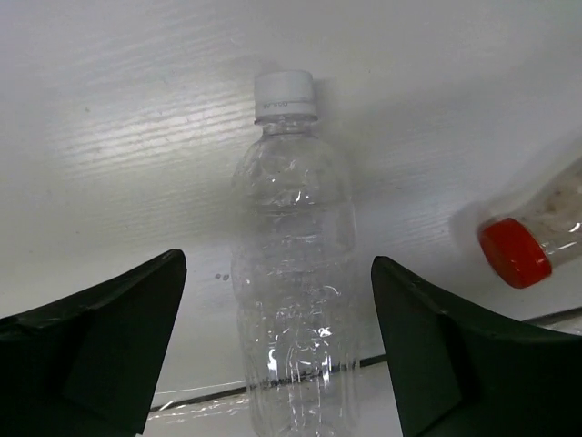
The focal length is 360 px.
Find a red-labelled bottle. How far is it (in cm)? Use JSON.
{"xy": [538, 238], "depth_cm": 19.6}
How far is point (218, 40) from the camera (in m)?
0.197
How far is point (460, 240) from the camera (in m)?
0.229
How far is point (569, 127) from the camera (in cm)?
21.5
